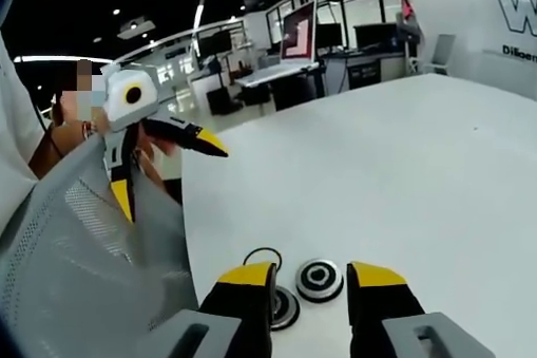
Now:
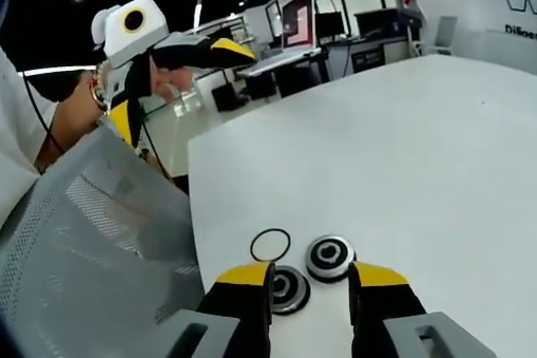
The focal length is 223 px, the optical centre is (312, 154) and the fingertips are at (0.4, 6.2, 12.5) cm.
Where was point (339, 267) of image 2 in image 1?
[327, 289]
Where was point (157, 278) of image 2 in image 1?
[151, 289]
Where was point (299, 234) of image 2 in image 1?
[290, 256]
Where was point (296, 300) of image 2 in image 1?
[287, 318]
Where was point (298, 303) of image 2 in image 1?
[288, 321]
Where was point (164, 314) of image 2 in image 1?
[158, 321]
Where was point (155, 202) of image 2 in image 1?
[149, 211]
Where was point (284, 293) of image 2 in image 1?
[276, 310]
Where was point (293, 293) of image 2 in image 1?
[284, 311]
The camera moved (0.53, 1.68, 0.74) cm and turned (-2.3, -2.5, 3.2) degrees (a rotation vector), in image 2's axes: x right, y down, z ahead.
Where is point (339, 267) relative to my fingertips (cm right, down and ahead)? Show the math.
Match in image 1: (327, 289)
Lens distortion: too large to triangulate
Depth by eye ~ 15.8 cm
Right of the camera ~ 2.1 cm
Down from the camera ~ 8.8 cm
From the fingertips = (right, down, depth) - fingertips = (2.1, 8.8, 15.8) - (0.4, 6.2, 12.5) = (1.7, 2.6, 3.3) cm
Would closing now pinch that exact spot? no
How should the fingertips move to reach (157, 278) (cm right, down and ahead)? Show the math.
Match in image 1: (151, 289)
Lens distortion: too large to triangulate
Depth by eye ~ 16.6 cm
Right of the camera ~ -16.2 cm
Down from the camera ~ 13.0 cm
From the fingertips = (right, down, depth) - fingertips = (-16.2, 13.0, 16.6) - (0.4, 6.2, 12.5) = (-16.6, 6.8, 4.1) cm
Would closing now pinch that exact spot? no
